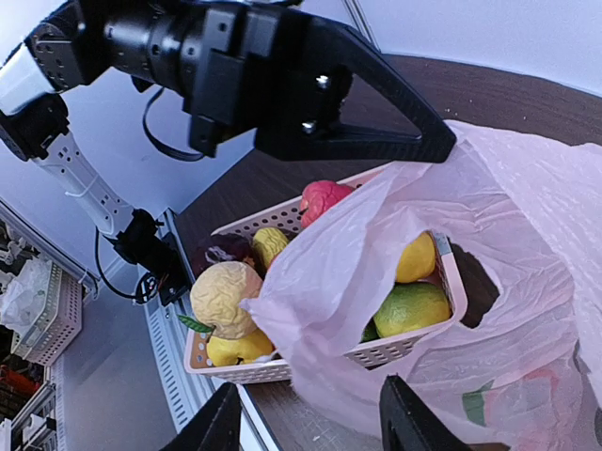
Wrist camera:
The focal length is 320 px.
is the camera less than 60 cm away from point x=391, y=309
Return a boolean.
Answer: True
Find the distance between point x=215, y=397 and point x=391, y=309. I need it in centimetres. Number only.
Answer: 20.9
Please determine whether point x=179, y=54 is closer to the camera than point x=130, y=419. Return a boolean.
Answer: True
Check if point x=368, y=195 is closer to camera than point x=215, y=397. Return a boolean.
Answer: False
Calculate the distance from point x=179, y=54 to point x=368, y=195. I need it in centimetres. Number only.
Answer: 11.3
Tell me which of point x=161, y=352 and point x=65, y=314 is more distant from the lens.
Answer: point x=65, y=314
